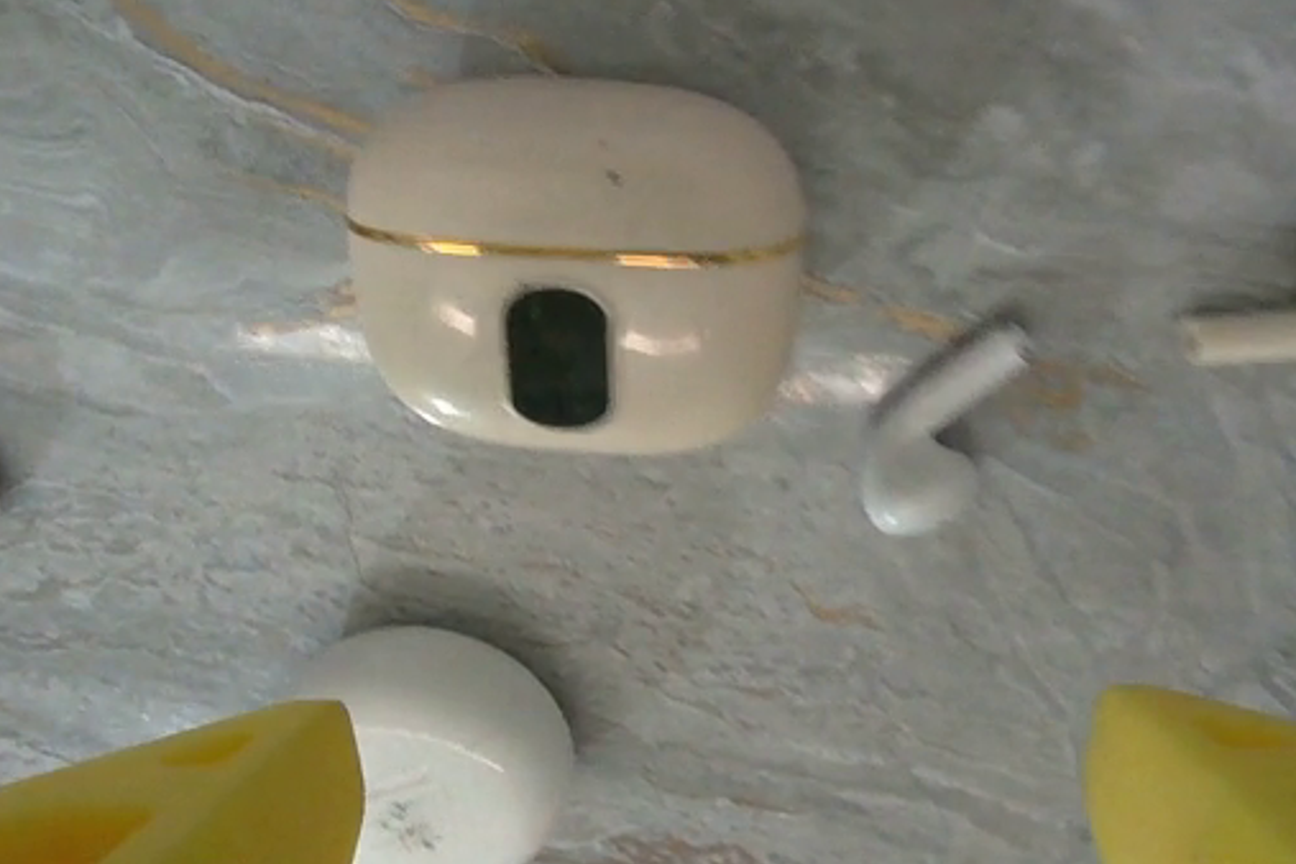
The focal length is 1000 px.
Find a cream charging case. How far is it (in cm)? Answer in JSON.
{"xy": [573, 249], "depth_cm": 10.7}
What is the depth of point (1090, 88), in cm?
11.7
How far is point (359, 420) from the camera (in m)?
0.148
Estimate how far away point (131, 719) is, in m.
0.184
